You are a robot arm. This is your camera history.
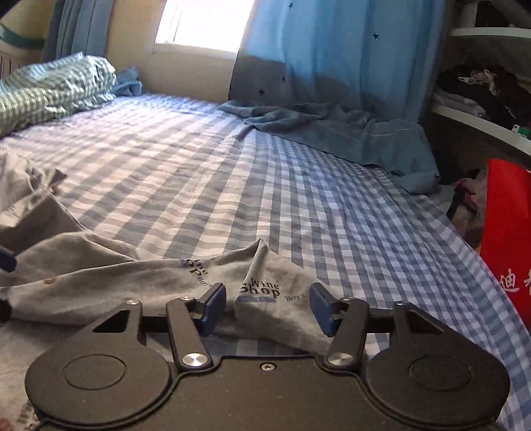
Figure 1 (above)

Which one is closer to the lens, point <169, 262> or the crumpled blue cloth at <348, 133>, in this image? point <169, 262>
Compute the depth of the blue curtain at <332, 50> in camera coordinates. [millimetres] 947 millimetres
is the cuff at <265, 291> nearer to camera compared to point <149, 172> yes
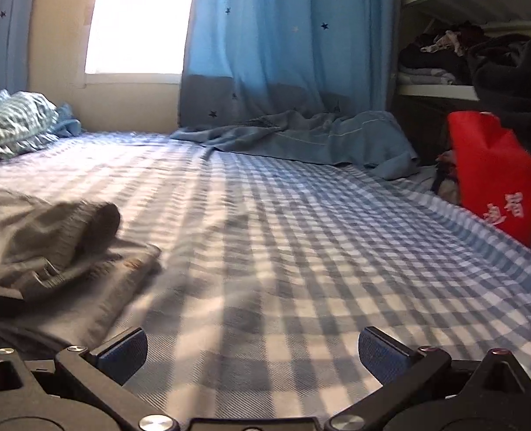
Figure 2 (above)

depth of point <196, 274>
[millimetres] 293 millimetres
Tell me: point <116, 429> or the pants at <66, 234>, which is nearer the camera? point <116, 429>
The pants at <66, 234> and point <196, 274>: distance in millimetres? 124 millimetres
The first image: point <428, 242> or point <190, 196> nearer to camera point <190, 196>
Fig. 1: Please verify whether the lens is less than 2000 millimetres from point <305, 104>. yes
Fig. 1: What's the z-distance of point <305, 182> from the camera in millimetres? 504 millimetres
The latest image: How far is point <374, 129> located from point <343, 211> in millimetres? 752 millimetres
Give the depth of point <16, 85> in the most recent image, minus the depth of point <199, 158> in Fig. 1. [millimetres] 675 millimetres
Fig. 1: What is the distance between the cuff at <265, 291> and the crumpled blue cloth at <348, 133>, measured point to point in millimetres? 933 millimetres
